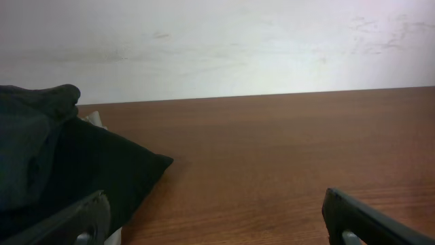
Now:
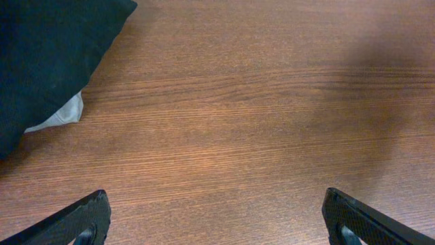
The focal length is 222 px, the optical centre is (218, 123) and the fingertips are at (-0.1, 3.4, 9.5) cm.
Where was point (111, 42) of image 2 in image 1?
[152, 188]
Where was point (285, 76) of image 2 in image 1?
[303, 204]
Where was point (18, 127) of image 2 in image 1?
out of view
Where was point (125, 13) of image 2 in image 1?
[164, 167]
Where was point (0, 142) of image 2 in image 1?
out of view
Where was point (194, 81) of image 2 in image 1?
[220, 215]
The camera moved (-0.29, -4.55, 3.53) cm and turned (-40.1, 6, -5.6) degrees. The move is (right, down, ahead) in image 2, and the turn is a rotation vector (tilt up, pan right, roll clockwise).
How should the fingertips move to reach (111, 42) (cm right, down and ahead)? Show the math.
In image 1: (152, 188)
Lens distortion: small, but the parallax is too slight for a reliable depth
Estimated depth ≈ 24.3 cm
Right of the camera ≈ -11.9 cm
Down from the camera ≈ -8.9 cm
From the fingertips = (right, down, depth) − fingertips = (-11.9, -8.9, 24.3) − (-0.1, 3.4, 9.5) = (-11.8, -12.3, 14.8) cm
Between the fingers? no
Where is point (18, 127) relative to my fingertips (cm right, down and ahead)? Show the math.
In image 1: out of view, so can't triangulate
Estimated depth ≈ 17.4 cm
Right of the camera ≈ -16.0 cm
Down from the camera ≈ 0.4 cm
From the fingertips = (right, down, depth) − fingertips = (-16.0, 0.4, 17.4) − (-0.1, 3.4, 9.5) = (-15.9, -3.0, 7.9) cm
Between the fingers? no
